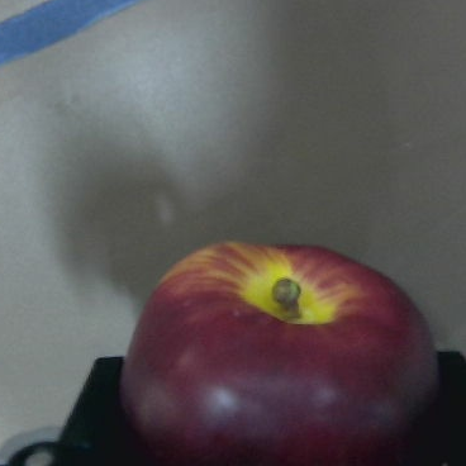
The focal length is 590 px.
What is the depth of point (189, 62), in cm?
14.8
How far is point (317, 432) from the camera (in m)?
0.11
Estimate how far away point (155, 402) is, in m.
0.12
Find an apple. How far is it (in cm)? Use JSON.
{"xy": [272, 355], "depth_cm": 11.6}
